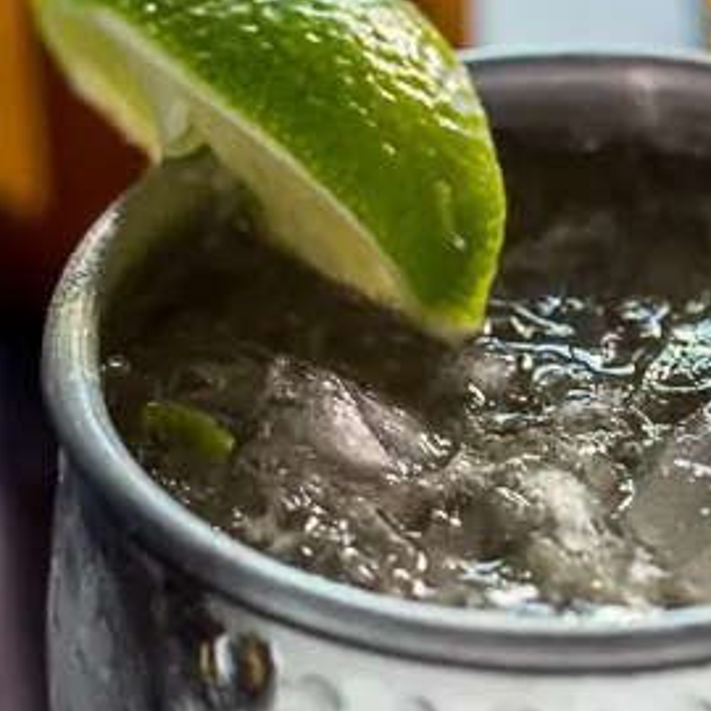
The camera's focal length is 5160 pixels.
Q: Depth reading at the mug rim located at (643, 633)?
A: 411 millimetres.
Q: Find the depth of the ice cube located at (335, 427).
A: 445 millimetres.
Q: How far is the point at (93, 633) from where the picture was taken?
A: 442 millimetres.
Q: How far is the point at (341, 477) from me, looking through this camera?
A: 442 millimetres.
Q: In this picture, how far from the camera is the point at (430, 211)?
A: 452 millimetres.
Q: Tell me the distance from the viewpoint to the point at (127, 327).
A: 461 millimetres.
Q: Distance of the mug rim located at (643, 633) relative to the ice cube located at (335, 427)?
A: 45 millimetres.
